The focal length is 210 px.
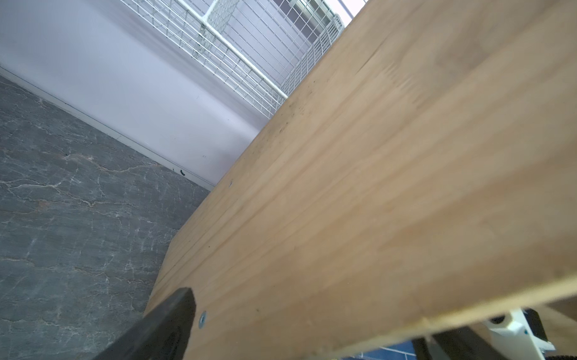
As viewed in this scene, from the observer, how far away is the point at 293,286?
0.10 metres

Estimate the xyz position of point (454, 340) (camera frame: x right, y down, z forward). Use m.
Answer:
(0.050, 0.045, 0.063)

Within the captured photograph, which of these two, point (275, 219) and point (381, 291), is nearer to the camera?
point (381, 291)

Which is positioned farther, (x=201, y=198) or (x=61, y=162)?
(x=201, y=198)

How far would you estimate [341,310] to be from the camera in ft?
0.24

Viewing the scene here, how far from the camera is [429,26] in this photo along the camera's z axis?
0.323 ft

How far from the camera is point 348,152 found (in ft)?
0.34

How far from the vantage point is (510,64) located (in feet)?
0.21

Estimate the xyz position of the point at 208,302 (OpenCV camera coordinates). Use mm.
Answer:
(-58, 83, 158)

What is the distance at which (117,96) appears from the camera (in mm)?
395

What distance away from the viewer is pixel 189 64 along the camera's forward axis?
1.213 ft

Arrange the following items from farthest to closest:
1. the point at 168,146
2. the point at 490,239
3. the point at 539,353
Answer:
the point at 168,146
the point at 539,353
the point at 490,239

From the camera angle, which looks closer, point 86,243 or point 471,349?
point 471,349

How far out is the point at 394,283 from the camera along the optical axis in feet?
0.21

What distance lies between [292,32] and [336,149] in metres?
0.29

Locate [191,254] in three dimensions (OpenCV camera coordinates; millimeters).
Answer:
(-111, 80, 249)

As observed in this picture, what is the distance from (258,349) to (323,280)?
0.147ft

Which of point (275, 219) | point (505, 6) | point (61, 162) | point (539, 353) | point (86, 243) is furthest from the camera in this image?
point (61, 162)

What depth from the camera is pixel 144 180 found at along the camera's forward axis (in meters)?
0.40

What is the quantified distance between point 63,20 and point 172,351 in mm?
474

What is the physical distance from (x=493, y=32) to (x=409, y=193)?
0.201 feet

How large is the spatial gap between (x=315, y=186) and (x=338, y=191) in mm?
18

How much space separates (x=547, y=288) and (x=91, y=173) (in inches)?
18.98
